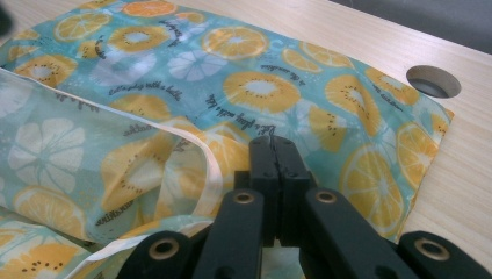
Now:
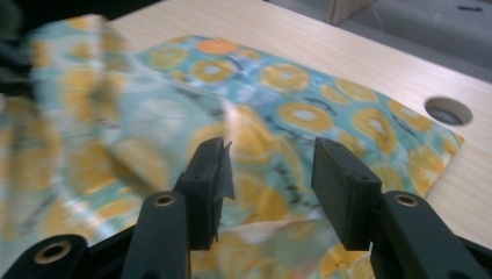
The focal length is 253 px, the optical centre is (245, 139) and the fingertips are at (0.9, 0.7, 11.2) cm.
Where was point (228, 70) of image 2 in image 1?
[160, 36]
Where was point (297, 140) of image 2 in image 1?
[248, 127]
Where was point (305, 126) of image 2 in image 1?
[261, 104]
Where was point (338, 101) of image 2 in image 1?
[305, 68]
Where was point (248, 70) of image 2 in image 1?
[188, 35]
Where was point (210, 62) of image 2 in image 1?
[137, 28]
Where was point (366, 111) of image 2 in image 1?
[342, 79]
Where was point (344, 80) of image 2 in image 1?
[311, 44]
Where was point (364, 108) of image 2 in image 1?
[341, 76]
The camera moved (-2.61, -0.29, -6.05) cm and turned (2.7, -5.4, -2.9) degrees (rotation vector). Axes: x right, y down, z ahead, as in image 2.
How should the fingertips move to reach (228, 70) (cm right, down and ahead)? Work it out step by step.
Same point in image 1: (160, 36)
Lens distortion: small
With the camera's turn undone = (160, 36) rotated by (-2.7, 5.4, 2.9) degrees = (192, 49)
Parallax in x = 192 - 228 = -36 px
Pixels from centre = 192 - 245 = -53 px
Depth = (focal length * move right - pixels from centre * move ahead) / parallax = (253 * (-2.61) - (-53) * (-6.05)) / (-36) = (-660.33 - 320.65) / (-36) = -980.98 / (-36) = 27.2 cm
Right of the camera = (x - centre x) * depth / focal length = (228 - 245) * 27.2 / 253 = -1.8 cm
Down from the camera = (y - centre y) * depth / focal length = (70 - 139) * 27.2 / 253 = -7.4 cm
From the fingertips = (right, down, depth) - fingertips = (-1.8, -7.4, 27.2) - (0.9, 0.7, 11.2) = (-2.7, -8.1, 16.0) cm
If I closed now, would that point be between the fingertips? no
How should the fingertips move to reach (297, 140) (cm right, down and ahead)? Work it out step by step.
Same point in image 1: (248, 127)
Lens distortion: small
With the camera's turn undone = (248, 127) rotated by (-2.7, 5.4, 2.9) degrees = (272, 140)
Parallax in x = 272 - 297 = -25 px
Pixels from centre = 272 - 245 = 27 px
Depth = (focal length * move right - pixels from centre * move ahead) / parallax = (253 * (-2.61) - 27 * (-6.05)) / (-25) = (-660.33 - (-163.35)) / (-25) = -496.98 / (-25) = 19.9 cm
Right of the camera = (x - centre x) * depth / focal length = (297 - 245) * 19.9 / 253 = 4.1 cm
Down from the camera = (y - centre y) * depth / focal length = (140 - 139) * 19.9 / 253 = 0.1 cm
From the fingertips = (right, down, depth) - fingertips = (4.1, 0.1, 19.9) - (0.9, 0.7, 11.2) = (3.2, -0.6, 8.7) cm
If I closed now, would that point be between the fingertips? no
